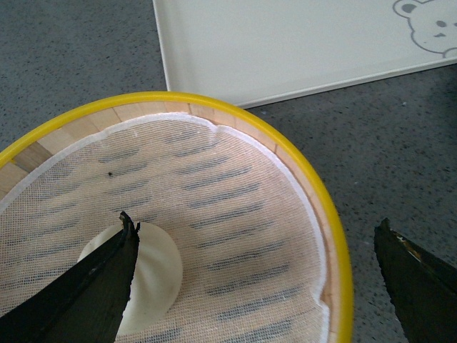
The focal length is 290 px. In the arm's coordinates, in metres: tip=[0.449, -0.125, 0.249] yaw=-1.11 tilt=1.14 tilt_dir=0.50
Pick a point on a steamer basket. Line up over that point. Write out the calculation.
Steamer basket: pixel (193, 166)
Where the gripper would land: (251, 288)
Offset right in the picture ≈ -0.039 m
Offset up in the picture ≈ 0.084 m
Picture right, in the arm's axes = (cos(yaw), sin(yaw)) = (cos(-1.11), sin(-1.11)) = (0.445, -0.896)
Picture up, in the arm's axes = (-sin(yaw), cos(yaw)) = (0.896, 0.445)
Move = offset right × picture right + offset up × picture up = -0.039 × (0.445, -0.896) + 0.084 × (0.896, 0.445) = (0.058, 0.072) m
New position = tip + move = (0.449, -0.125) + (0.058, 0.072) = (0.507, -0.053) m
Distance to move = √(0.058² + 0.072²) = 0.092 m
Lined up already (within 0.02 m)? 0.092 ≥ 0.02, so no
